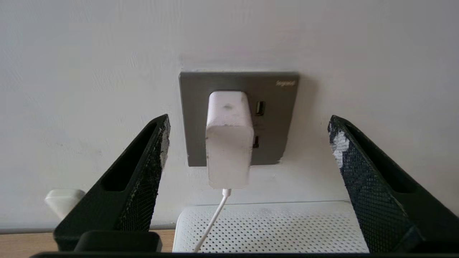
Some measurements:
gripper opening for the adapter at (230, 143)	2.8 cm
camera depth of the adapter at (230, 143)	13.9 cm
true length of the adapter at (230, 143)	6.7 cm
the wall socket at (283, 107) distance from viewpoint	17.9 cm
